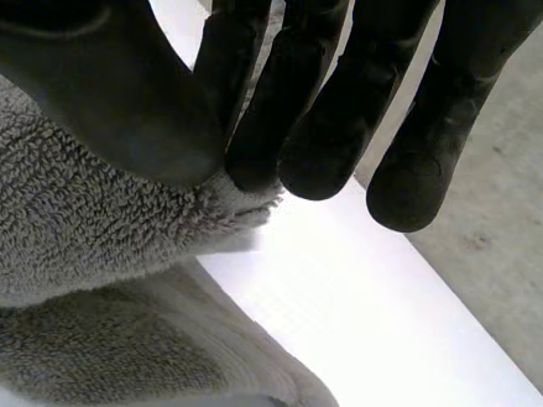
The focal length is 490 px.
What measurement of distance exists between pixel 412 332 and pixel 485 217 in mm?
229

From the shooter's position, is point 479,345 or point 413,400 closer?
point 413,400

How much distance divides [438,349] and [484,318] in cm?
17.4

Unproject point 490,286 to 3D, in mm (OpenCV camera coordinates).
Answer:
(291, 111, 655)

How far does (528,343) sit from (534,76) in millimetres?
338

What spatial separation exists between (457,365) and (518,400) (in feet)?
0.37

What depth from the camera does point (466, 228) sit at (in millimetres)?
668

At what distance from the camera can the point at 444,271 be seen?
2.250 ft

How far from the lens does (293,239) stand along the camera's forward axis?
48.3 cm

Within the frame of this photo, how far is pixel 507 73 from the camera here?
2.076 ft

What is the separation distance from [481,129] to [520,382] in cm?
32.5

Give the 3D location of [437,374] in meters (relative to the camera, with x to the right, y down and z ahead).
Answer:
(0.165, 0.171, 0.484)

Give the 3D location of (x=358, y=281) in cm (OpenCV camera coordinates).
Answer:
(9.1, 8.2, 51.3)

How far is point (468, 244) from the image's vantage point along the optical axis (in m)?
0.67

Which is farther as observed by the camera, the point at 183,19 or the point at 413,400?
the point at 183,19

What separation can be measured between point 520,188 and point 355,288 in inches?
11.26

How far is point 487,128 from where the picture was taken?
64.8 centimetres

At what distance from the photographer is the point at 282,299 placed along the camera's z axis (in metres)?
0.40

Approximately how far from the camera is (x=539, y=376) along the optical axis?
62.7 cm

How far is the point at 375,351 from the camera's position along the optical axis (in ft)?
1.43
